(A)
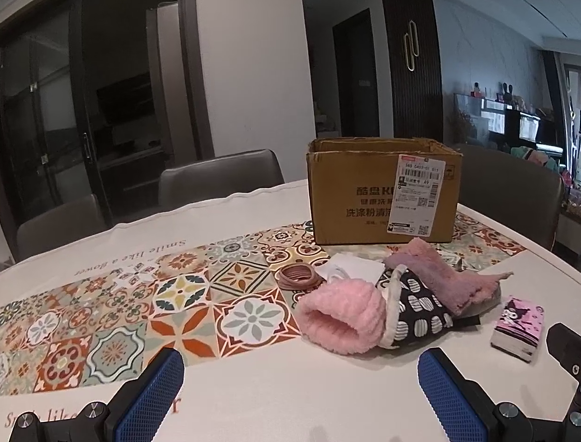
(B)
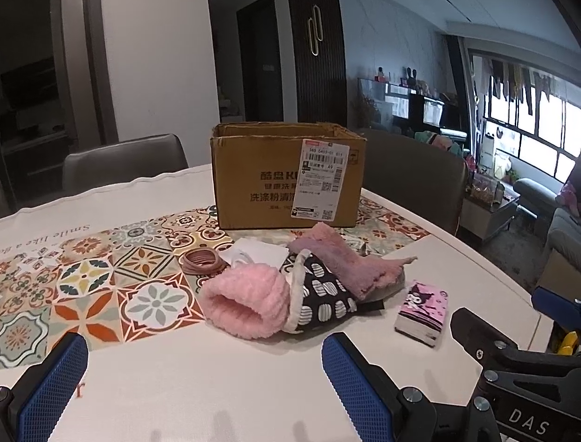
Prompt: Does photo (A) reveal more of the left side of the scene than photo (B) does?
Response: Yes.

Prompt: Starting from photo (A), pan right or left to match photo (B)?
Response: Right.

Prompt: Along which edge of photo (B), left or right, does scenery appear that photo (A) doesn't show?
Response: Right.

